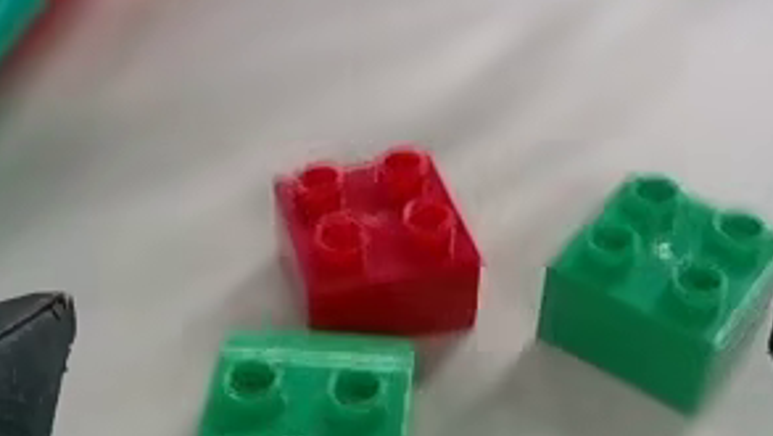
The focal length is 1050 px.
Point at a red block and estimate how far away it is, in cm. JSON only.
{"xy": [378, 247], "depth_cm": 18.8}
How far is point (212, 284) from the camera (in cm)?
20.9
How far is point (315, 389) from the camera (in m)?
0.16
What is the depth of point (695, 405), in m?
0.18
